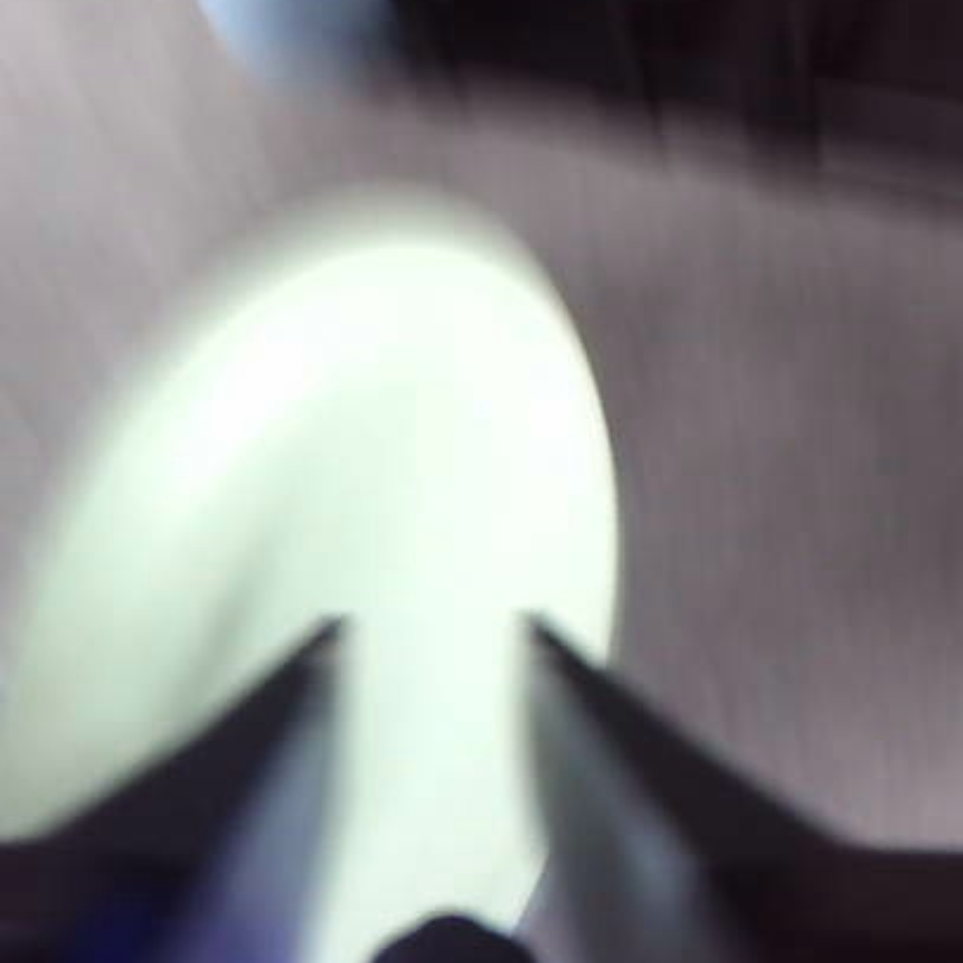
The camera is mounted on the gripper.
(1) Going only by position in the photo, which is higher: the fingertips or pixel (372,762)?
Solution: the fingertips
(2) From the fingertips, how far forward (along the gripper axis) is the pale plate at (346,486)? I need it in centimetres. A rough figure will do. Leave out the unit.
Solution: 16
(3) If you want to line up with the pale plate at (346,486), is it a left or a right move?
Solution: left
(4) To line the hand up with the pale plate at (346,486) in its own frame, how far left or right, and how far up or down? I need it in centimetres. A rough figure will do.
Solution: left 2, then down 5
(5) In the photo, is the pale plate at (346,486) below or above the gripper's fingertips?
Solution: above
